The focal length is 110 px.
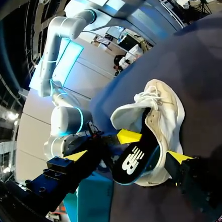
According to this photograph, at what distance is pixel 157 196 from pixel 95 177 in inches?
10.08

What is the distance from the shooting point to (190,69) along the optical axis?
0.234 m

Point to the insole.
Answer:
(131,163)

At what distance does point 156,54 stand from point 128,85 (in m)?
0.214

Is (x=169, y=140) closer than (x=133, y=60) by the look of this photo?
Yes

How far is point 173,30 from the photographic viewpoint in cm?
54.0

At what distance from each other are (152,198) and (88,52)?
3.102m

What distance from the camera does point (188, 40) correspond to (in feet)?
0.858

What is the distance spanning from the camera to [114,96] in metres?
0.636

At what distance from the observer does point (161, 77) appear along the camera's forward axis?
34.3 centimetres

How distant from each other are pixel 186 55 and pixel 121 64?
7.987 feet

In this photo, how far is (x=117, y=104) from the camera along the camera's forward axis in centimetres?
56.2

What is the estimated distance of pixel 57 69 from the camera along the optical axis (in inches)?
63.66

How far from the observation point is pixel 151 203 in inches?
7.40

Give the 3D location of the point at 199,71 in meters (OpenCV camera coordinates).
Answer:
(0.241, -0.113, 0.204)

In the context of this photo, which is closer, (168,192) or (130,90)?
(168,192)

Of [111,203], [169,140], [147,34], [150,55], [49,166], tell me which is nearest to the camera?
[49,166]

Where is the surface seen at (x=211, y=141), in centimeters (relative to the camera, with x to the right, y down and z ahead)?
(19.8, 6.2, 13.7)
